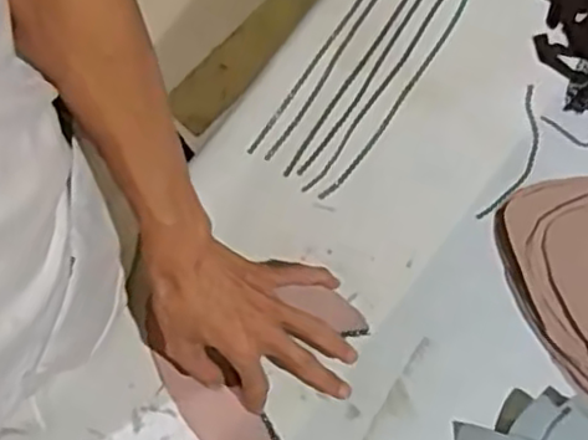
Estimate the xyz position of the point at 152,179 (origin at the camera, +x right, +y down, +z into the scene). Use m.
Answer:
(-0.089, -0.025, 0.483)

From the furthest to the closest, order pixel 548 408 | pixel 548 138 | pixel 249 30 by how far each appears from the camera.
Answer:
1. pixel 249 30
2. pixel 548 138
3. pixel 548 408

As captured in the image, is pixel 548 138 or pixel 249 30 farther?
pixel 249 30

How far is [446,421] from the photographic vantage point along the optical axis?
65.5 cm

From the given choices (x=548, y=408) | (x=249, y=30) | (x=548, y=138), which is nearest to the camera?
(x=548, y=408)

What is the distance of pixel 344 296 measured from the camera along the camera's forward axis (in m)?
0.665

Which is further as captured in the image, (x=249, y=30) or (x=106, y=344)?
(x=249, y=30)

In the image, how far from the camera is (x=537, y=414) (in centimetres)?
63.3

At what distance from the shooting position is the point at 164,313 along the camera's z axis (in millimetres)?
566

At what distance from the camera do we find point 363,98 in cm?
70.3

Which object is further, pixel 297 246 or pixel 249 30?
pixel 249 30

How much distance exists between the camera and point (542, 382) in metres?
0.657

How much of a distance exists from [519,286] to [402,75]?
21.6 centimetres

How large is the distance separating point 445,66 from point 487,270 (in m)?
0.191

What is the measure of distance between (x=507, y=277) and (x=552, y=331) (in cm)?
5.8

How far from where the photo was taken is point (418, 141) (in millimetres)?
696

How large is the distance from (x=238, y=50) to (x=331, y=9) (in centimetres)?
84.0

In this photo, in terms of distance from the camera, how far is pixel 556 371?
65.9cm

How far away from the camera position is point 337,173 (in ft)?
2.260

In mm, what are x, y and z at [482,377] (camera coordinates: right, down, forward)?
(161, 134, 660)

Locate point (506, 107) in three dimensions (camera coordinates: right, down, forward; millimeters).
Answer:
(193, -102, 702)

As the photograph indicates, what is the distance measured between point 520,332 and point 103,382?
1.168 feet

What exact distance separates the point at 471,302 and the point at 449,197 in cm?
9.5
